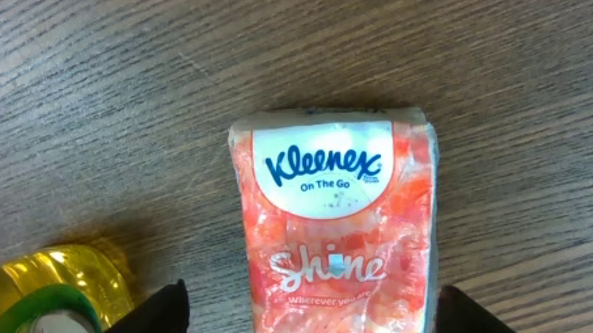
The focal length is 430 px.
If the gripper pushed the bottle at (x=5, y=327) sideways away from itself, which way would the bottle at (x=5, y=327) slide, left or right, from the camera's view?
left
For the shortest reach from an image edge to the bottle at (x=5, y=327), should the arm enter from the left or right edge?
left
